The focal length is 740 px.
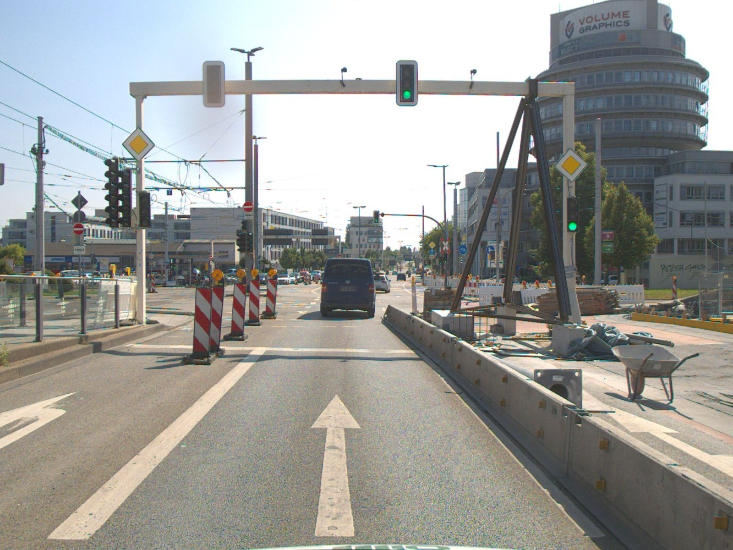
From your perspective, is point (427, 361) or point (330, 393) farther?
point (427, 361)

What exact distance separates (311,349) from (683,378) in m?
6.71

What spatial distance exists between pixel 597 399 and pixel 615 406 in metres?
0.44

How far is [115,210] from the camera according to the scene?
17.9m

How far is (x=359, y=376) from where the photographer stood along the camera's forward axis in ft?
36.0

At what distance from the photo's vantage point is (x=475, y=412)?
26.9 ft

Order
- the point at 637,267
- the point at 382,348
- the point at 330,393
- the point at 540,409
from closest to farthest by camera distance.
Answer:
the point at 540,409
the point at 330,393
the point at 382,348
the point at 637,267

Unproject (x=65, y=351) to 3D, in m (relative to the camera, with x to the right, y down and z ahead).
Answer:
(-4.92, 1.19, 12.01)

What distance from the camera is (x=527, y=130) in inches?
743

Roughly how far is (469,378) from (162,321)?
12234mm

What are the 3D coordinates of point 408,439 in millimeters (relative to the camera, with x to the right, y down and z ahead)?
(391, 1448, 6858)

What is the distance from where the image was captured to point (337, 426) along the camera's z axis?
24.0 ft

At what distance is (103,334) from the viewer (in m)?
14.4

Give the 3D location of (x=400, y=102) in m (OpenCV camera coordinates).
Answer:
(0.82, -3.97, 17.93)

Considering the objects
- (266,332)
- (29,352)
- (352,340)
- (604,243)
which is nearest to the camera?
(29,352)

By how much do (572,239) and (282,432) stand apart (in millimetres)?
62889

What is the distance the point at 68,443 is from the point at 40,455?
1.40ft

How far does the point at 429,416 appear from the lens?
26.3 feet

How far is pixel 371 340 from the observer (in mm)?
16607

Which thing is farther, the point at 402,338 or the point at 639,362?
the point at 402,338

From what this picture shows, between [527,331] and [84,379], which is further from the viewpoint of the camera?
[527,331]

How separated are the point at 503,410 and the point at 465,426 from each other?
0.60m

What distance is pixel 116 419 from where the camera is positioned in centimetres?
753
